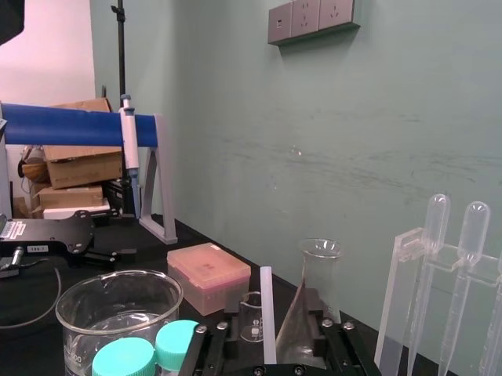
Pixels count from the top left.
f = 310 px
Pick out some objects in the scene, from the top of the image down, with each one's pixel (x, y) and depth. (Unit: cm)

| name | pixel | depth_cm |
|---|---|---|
| wall power socket | [297, 19] | 76.0 |
| white pipette | [128, 122] | 59.5 |
| cardboard box | [67, 166] | 166.8 |
| cardboard box | [50, 198] | 160.7 |
| white pipette | [438, 207] | 21.0 |
| white pipette | [476, 218] | 19.4 |
| clear acrylic rack | [418, 253] | 22.0 |
| pink plastic box | [208, 276] | 42.7 |
| glass beaker | [95, 312] | 27.2 |
| glass beaker | [250, 317] | 37.6 |
| glass conical flask | [294, 341] | 30.0 |
| turquoise cap | [172, 341] | 19.3 |
| turquoise cap | [126, 356] | 17.8 |

